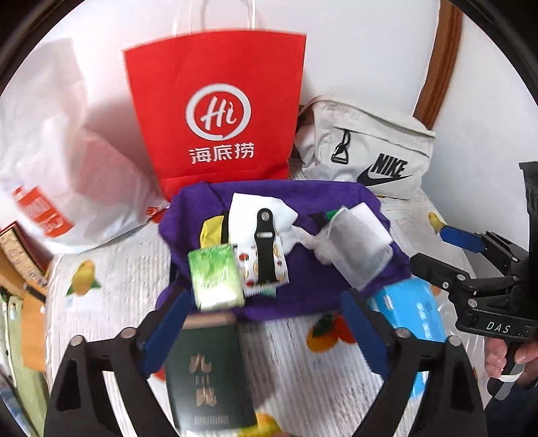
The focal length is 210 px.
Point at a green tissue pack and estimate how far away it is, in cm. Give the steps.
Position in the image: (215, 276)
Edges: (191, 282), (242, 274)
Size in pixels = sqrt((242 - 191)**2 + (282 - 274)**2) = 52 px
Real size ~ 6.0 cm
Distance = focal length * real size / size in pixels = 210 * 6.0 / 52 = 24.2 cm
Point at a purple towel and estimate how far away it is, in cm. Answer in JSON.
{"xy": [303, 198], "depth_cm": 35.2}
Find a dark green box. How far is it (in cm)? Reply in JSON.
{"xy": [210, 373], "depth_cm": 15.0}
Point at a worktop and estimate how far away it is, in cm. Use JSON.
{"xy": [111, 286], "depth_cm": 24.0}
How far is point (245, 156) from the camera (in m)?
0.301
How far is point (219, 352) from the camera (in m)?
0.163
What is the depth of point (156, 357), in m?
0.062
